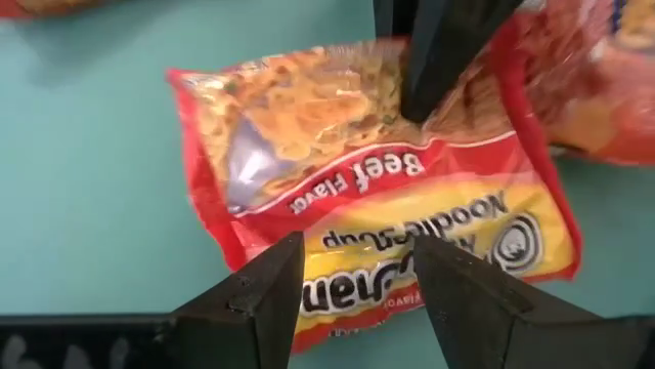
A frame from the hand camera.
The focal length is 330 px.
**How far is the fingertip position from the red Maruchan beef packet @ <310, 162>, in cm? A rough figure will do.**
Roughly 3 cm.

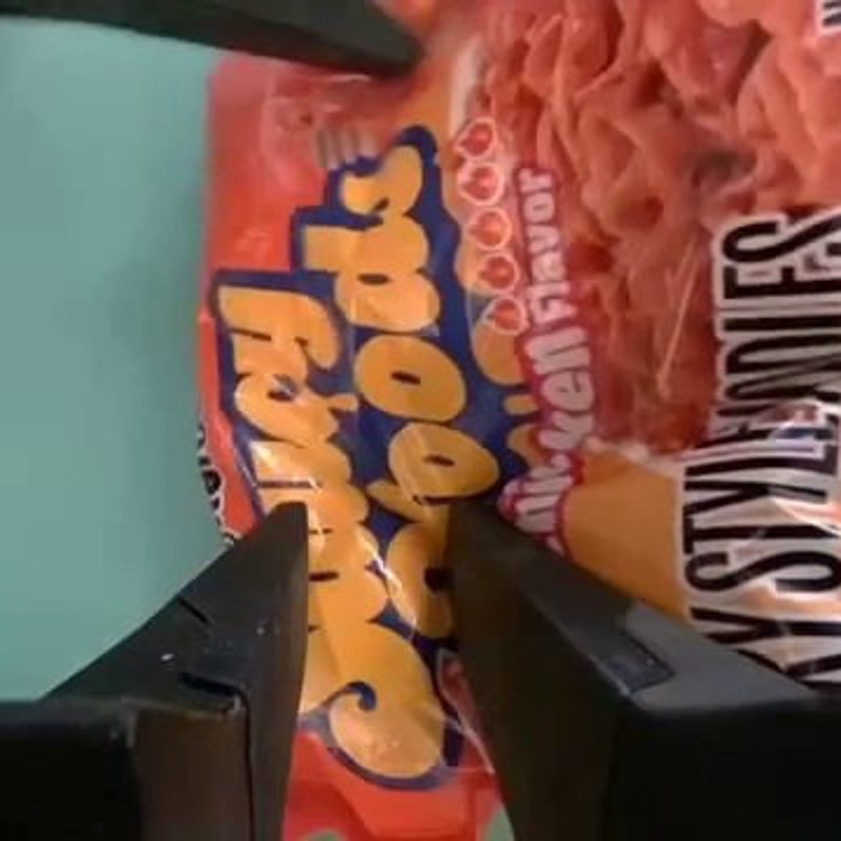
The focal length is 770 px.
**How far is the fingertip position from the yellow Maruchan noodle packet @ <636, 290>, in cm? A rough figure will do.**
Roughly 5 cm.

